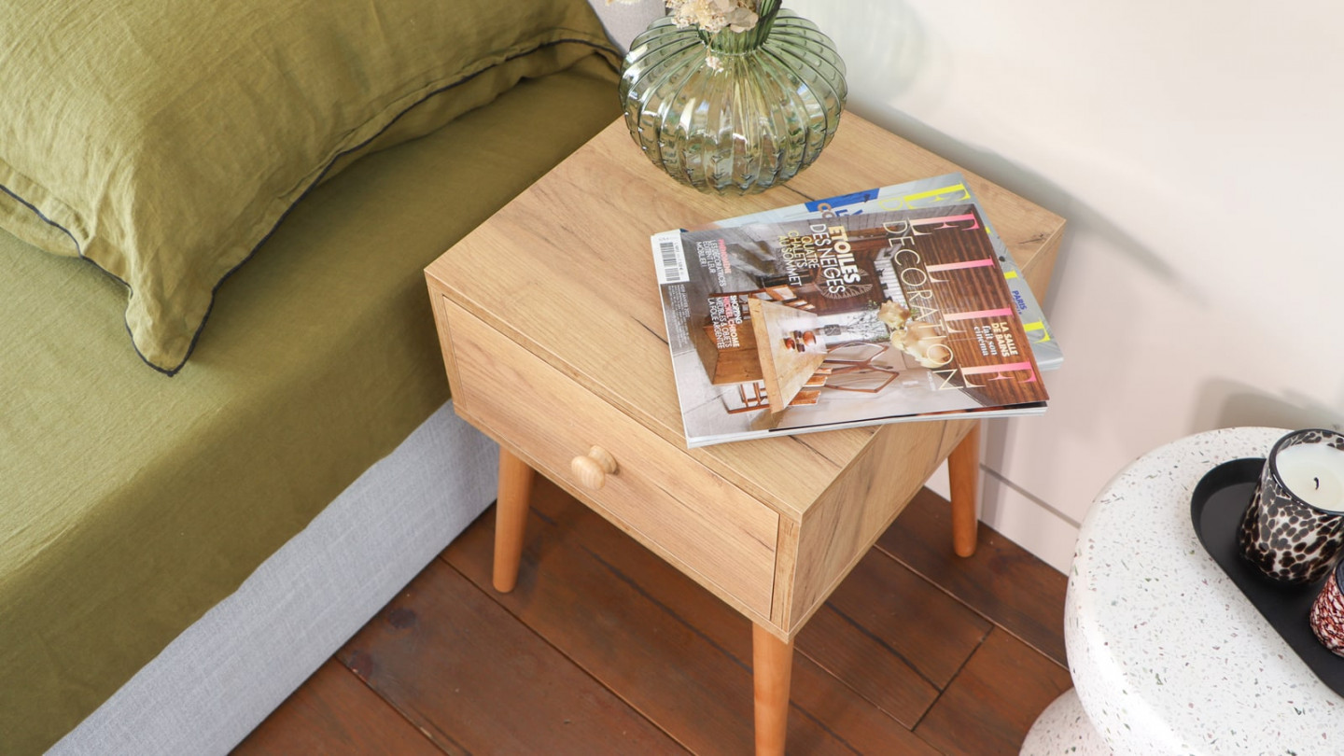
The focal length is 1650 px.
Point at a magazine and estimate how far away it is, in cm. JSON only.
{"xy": [842, 322], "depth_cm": 124.3}
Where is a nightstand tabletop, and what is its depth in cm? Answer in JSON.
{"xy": [625, 360], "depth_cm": 124.7}
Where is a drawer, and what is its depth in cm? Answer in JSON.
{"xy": [640, 456], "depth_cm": 125.7}
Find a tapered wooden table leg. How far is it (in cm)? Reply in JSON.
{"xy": [511, 518], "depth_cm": 156.4}
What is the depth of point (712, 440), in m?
1.186
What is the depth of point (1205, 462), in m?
1.300
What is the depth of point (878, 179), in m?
1.371
